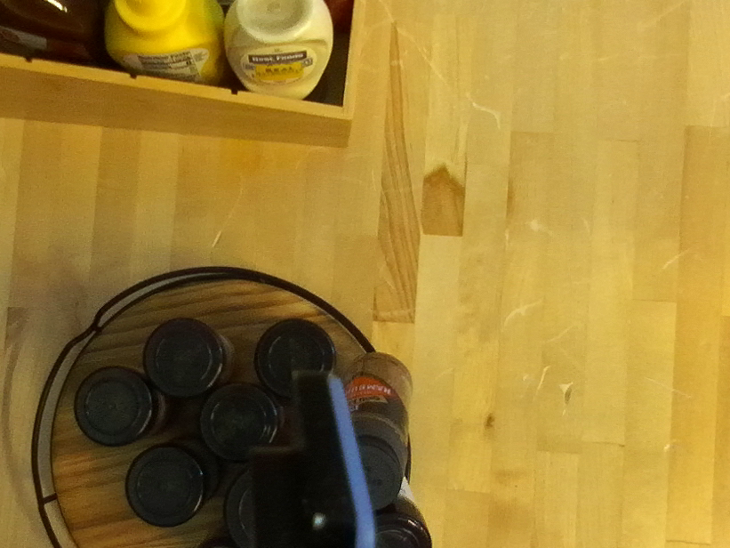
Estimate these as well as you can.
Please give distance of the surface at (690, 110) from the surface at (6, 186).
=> My estimate is 0.468 m.
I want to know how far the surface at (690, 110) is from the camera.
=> That's 0.669 m.
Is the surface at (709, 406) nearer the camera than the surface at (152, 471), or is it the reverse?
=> Closer: the surface at (152, 471)
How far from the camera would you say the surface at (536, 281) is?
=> The depth is 0.649 m.
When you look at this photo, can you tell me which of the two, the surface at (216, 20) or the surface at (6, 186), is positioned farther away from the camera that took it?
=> The surface at (6, 186) sits farther back.
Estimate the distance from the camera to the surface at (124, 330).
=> Estimated at 0.602 m.
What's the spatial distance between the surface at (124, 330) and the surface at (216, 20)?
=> I get 0.206 m.
